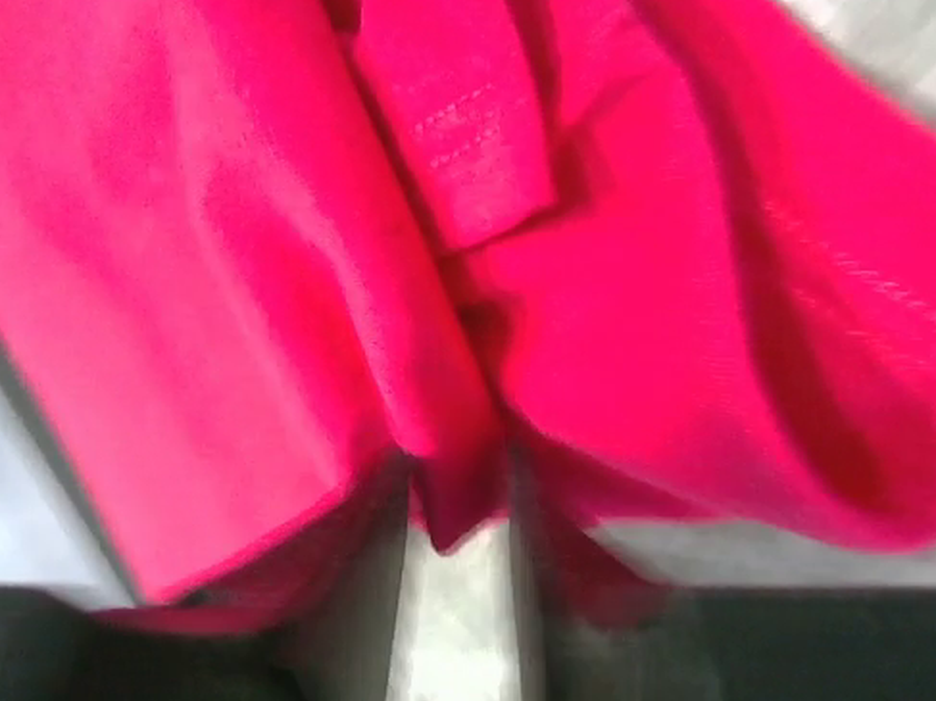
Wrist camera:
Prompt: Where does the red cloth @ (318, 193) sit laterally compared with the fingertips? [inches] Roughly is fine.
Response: Roughly 1in to the left.

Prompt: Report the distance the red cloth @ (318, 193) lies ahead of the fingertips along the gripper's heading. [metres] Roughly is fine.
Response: 0.03m or so.

